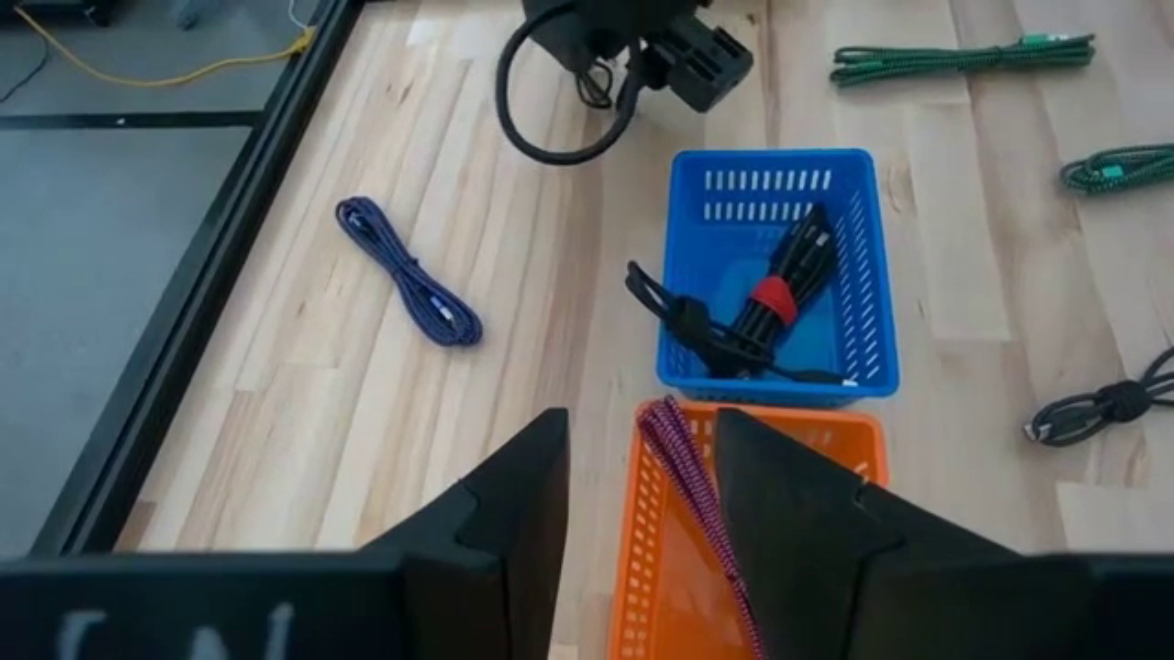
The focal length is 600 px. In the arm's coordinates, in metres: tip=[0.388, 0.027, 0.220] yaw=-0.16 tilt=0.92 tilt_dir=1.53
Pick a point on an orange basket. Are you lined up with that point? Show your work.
Orange basket: at (668, 572)
Going straight down, the gripper lands at: (684, 608)
Offset right in the image ≈ -0.007 m
Offset up in the image ≈ 0.017 m
Image right, in the arm's axes = (cos(yaw), sin(yaw)) = (cos(-0.16), sin(-0.16)) = (0.987, -0.159)
Image up, in the arm's axes = (-sin(yaw), cos(yaw)) = (0.159, 0.987)
Move = offset right · image right + offset up · image up = -0.007 · (0.987, -0.159) + 0.017 · (0.159, 0.987) = (-0.004, 0.018) m
Target = tip + move = (0.388, 0.027) + (-0.004, 0.018) = (0.384, 0.045) m
Distance to move = √((-0.004)² + 0.018²) = 0.018 m
Lined up (within 0.02 m)? 0.018 < 0.02, so yes
